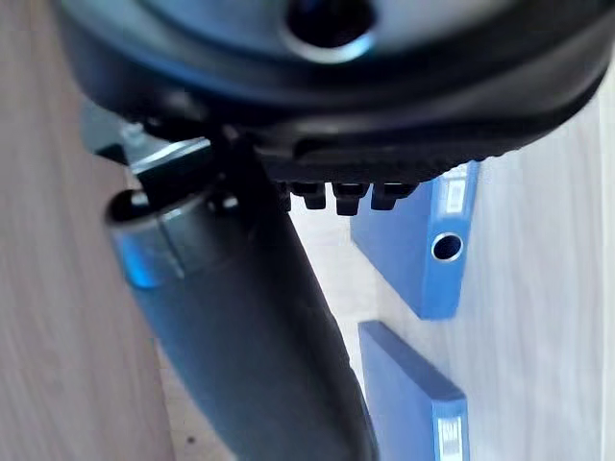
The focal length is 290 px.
Between the surface at <80, 327> and the surface at <497, 322>, the one more in the foreground is the surface at <497, 322>.
Along the optical axis, the surface at <339, 362> is offset behind the surface at <351, 98> by 3 cm.
In camera coordinates, the surface at <263, 327> has a depth of 6 cm.
Judging by eye, the surface at <457, 437> is 28 cm from the camera.
Looking through the camera, the surface at <265, 421> is about 7 cm away.
distance from the surface at <339, 362> to the surface at <263, 327> is roughly 3 cm
